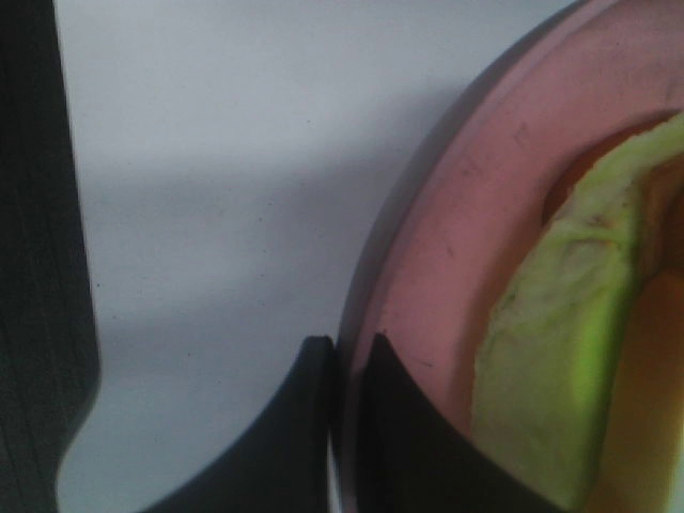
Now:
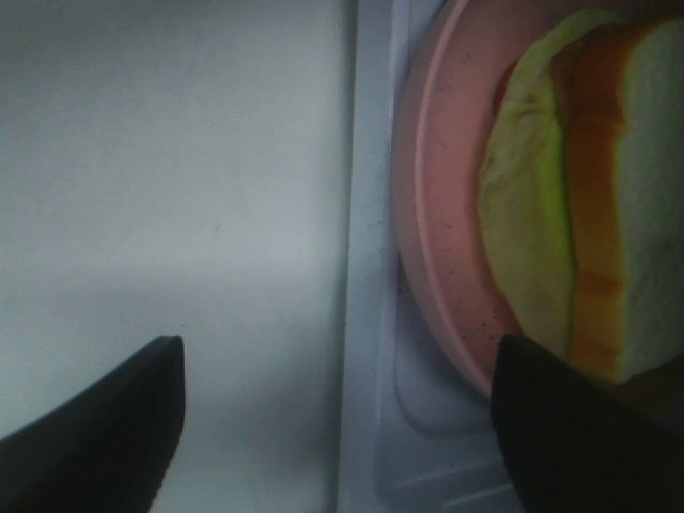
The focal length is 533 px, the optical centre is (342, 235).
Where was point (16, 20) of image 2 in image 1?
out of view
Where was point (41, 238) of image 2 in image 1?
out of view
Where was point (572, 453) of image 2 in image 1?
on the gripper
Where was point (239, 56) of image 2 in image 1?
out of view
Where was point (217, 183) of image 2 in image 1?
out of view
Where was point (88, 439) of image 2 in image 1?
on the gripper
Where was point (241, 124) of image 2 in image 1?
out of view
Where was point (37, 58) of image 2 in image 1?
out of view
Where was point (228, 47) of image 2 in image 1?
out of view
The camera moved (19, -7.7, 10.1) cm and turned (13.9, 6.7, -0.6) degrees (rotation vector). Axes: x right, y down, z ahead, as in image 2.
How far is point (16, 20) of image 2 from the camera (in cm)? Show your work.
Match in image 1: out of view, so can't triangulate
Estimated depth ≈ 18.7 cm
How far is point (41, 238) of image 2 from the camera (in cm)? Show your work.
Match in image 1: out of view, so can't triangulate
Estimated depth ≈ 19.6 cm
